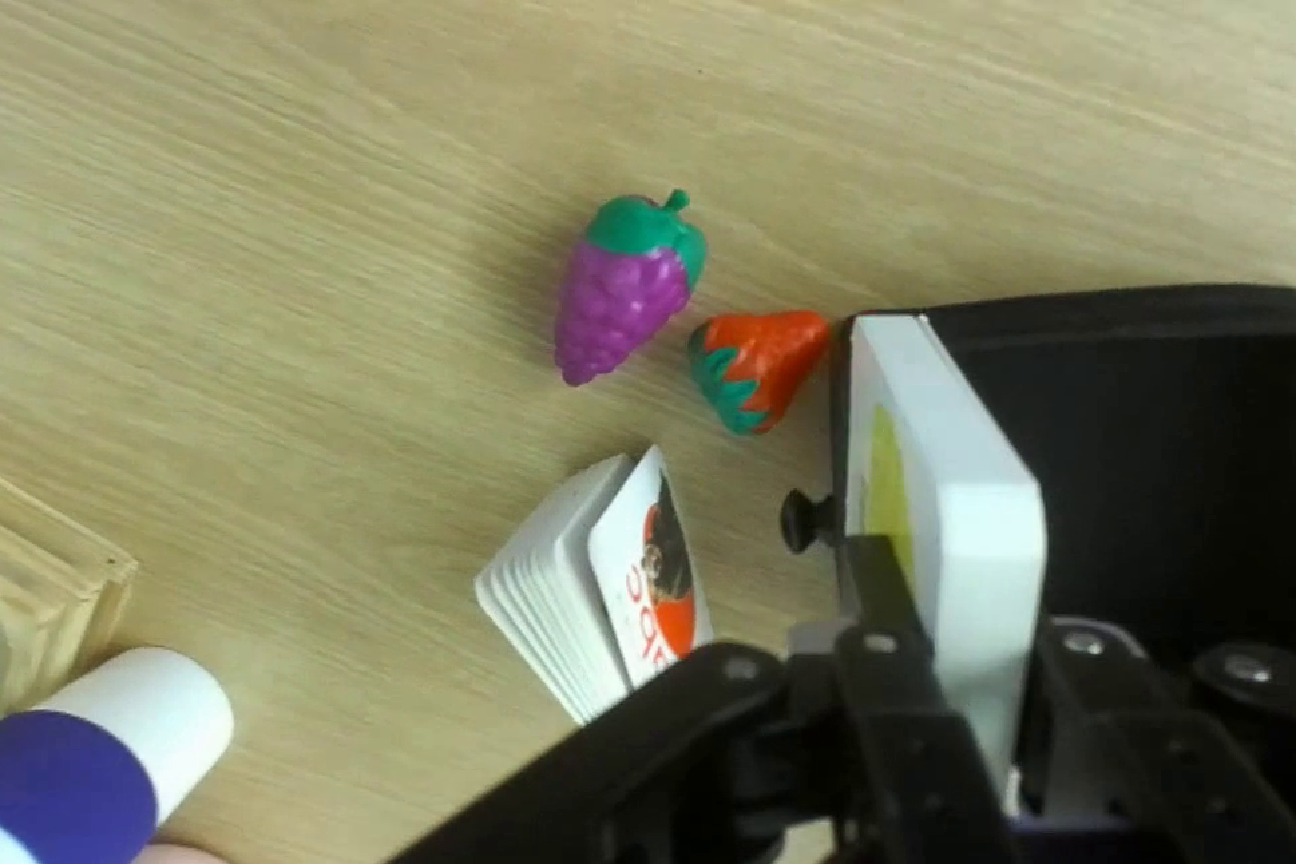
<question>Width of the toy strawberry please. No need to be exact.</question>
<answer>2 inches</answer>
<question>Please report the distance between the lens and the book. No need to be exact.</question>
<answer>6 inches</answer>
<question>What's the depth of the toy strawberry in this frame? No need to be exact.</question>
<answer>13 inches</answer>
